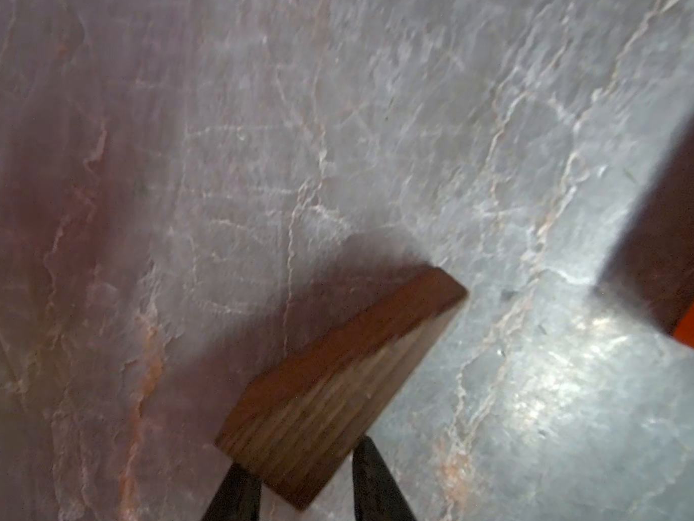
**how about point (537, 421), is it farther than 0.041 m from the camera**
yes

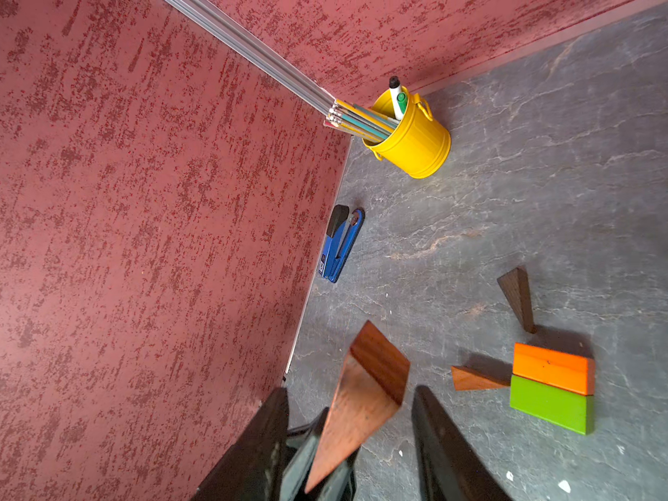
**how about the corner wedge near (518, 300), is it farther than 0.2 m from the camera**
yes

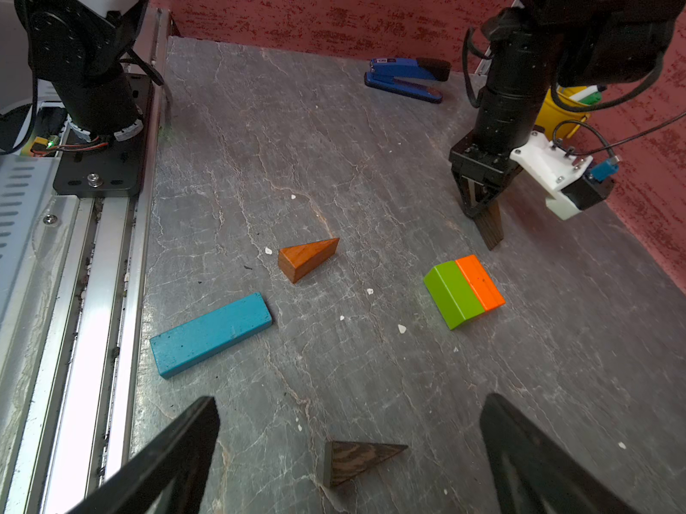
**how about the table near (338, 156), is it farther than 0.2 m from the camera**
yes

